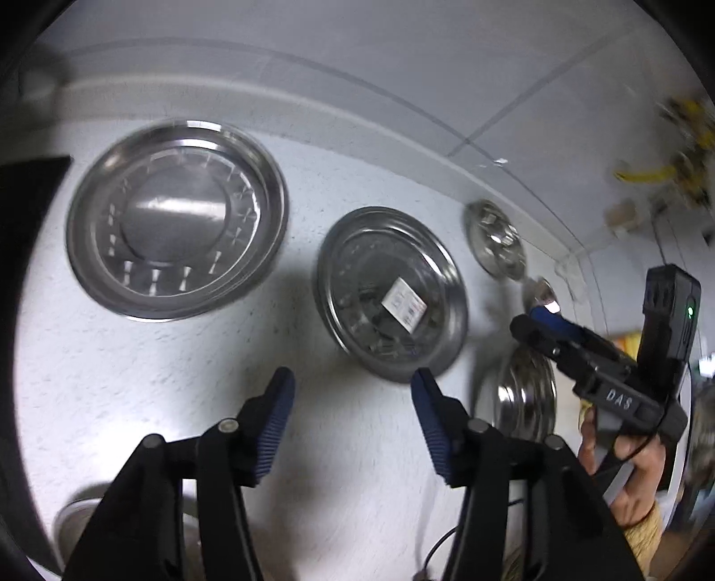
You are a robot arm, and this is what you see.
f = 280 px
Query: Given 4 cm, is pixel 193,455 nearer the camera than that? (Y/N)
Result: N
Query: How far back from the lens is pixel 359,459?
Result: It's 20.4 cm away.
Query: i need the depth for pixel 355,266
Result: About 25.1 cm from the camera.
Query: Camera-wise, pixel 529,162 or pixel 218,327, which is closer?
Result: Pretty sure it's pixel 218,327.
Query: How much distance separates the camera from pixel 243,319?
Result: The camera is 19.3 cm from pixel 243,319.
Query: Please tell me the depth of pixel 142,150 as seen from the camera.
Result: It's about 16.6 cm away.
